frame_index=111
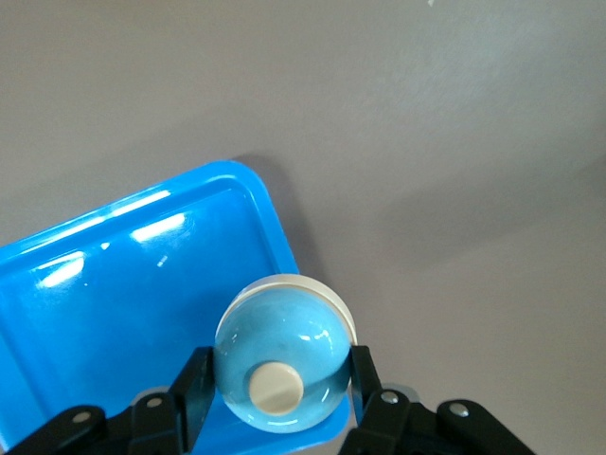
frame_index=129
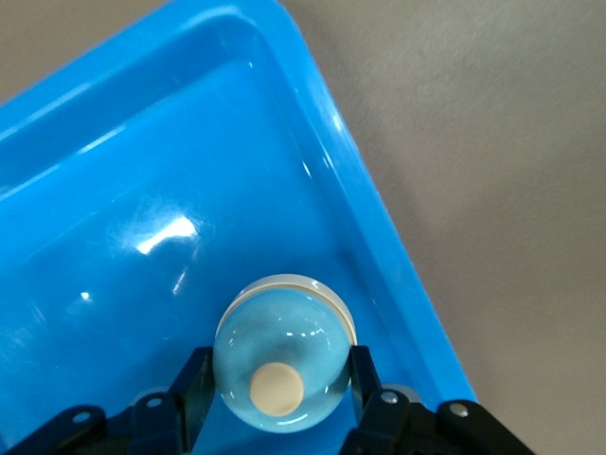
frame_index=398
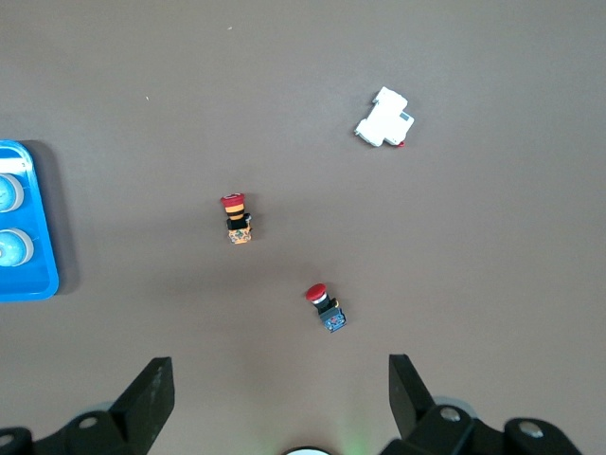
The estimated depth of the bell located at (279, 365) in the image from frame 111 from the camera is 0.127 meters.
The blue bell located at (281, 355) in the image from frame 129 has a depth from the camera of 0.130 meters.
